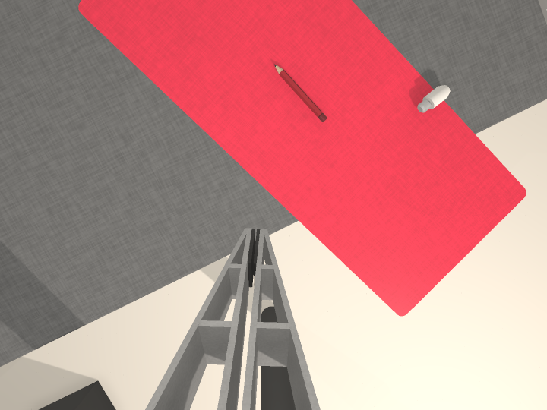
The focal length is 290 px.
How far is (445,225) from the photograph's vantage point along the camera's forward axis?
434 mm

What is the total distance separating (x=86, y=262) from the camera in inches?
16.43

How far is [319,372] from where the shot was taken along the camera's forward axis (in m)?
1.257

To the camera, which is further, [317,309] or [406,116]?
[317,309]

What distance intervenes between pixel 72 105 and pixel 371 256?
466 millimetres

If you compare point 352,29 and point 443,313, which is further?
point 443,313

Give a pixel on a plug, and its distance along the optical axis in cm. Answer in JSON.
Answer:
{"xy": [434, 98], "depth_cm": 39.4}

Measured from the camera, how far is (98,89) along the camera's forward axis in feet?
1.293

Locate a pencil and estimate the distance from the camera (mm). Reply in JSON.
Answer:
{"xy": [301, 94], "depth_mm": 397}

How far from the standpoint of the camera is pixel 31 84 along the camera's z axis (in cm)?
39.0

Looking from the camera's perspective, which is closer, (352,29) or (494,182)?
(352,29)

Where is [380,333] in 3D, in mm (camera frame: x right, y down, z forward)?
(455, 549, 1250)

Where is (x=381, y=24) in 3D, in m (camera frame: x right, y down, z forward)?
(0.147, -0.247, 0.401)

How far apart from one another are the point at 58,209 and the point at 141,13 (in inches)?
11.38

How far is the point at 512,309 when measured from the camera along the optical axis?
4.149 ft

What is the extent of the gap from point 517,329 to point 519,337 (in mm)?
40

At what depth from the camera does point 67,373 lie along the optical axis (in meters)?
1.210

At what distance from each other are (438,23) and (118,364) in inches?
58.98

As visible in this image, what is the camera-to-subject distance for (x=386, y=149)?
1.372 feet
